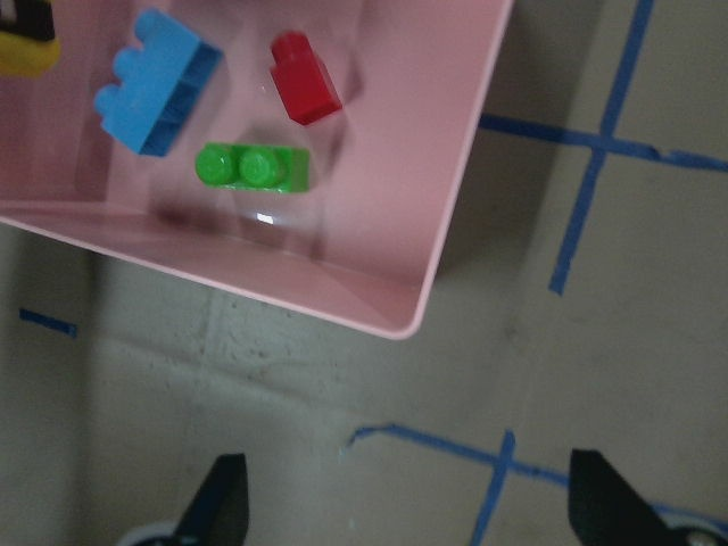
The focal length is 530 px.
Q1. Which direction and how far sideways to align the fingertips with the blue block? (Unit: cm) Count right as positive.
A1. -17.1

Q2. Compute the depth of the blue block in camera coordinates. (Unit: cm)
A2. 37.9

